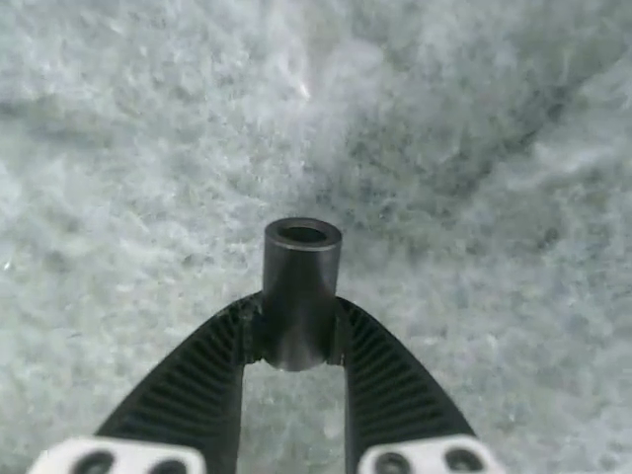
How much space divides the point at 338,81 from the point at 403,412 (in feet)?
0.274

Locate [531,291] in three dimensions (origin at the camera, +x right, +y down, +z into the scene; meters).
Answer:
(0.067, 0.018, 0.145)

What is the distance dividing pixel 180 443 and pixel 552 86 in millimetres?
121

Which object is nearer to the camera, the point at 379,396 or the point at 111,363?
the point at 379,396

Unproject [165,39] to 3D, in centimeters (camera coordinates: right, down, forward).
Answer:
(-4.2, -5.2, 11.7)

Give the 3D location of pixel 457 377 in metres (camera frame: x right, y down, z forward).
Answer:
(0.048, 0.051, 0.161)

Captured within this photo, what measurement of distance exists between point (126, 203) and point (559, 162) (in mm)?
128

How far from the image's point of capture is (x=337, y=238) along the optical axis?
0.105 metres

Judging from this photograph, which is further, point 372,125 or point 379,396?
point 372,125

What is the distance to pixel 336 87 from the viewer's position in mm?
120

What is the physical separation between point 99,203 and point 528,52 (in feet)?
0.423

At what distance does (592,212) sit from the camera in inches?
5.21

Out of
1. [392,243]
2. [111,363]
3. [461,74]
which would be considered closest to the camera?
[461,74]

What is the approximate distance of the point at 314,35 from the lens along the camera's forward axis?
0.376 ft

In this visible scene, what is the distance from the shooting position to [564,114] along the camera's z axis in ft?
0.396

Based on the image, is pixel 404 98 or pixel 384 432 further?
pixel 404 98

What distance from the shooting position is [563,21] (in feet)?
0.364

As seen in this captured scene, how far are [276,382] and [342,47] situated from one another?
11.7cm

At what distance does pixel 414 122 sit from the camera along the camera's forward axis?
4.85 inches

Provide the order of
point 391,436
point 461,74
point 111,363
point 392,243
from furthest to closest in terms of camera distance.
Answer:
point 111,363
point 392,243
point 461,74
point 391,436

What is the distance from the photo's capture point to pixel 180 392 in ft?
0.291

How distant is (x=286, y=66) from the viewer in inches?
4.65

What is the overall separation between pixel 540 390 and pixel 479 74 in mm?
115
